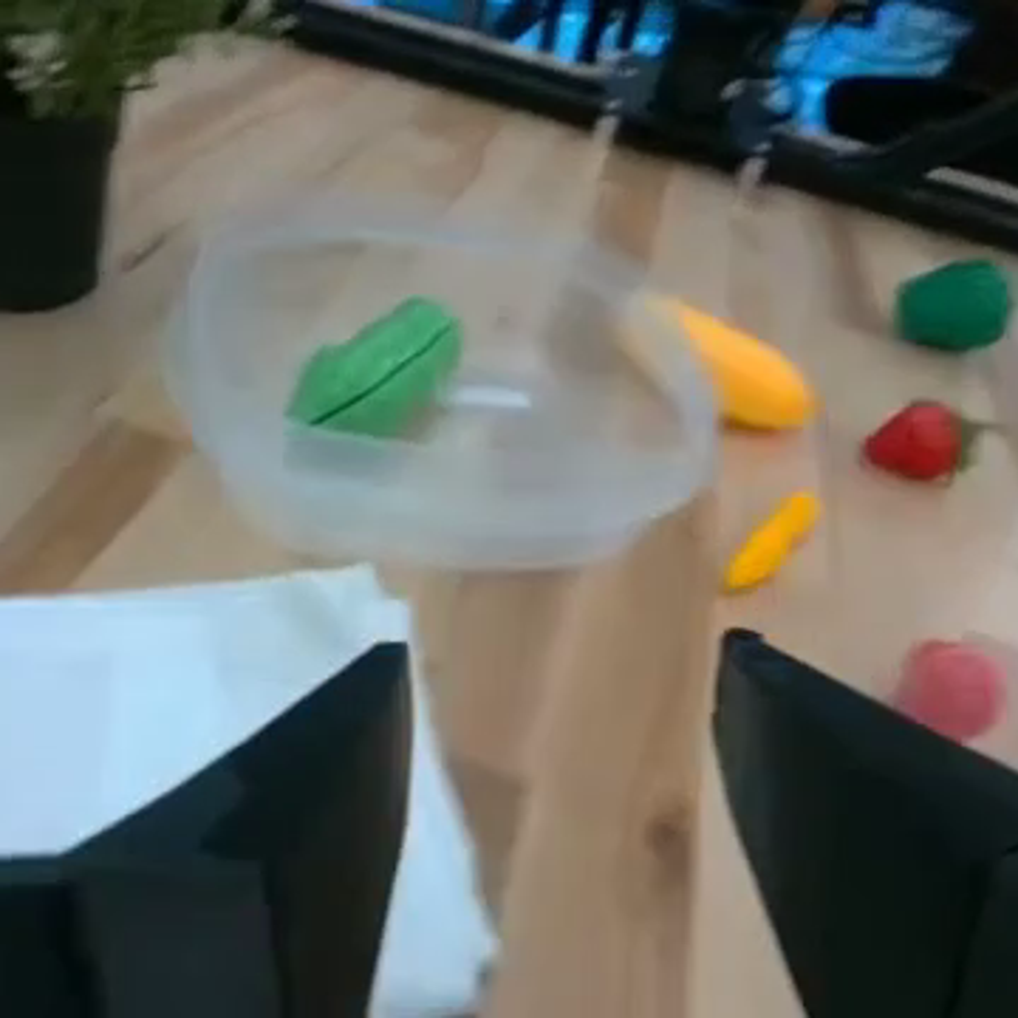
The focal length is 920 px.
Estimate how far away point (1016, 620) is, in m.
0.33
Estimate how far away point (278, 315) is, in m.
0.36
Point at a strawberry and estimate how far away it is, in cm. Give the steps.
Pixel: (920, 448)
Endpoints: (887, 423), (965, 463)
Size in the image = √((965 − 887)² + (463 − 423)²) = 88 px
Physical size ≈ 3.5 cm
Depth = focal length × physical size / size in the image = 920 × 3.5 / 88 = 36.6 cm
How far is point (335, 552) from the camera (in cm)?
28.4
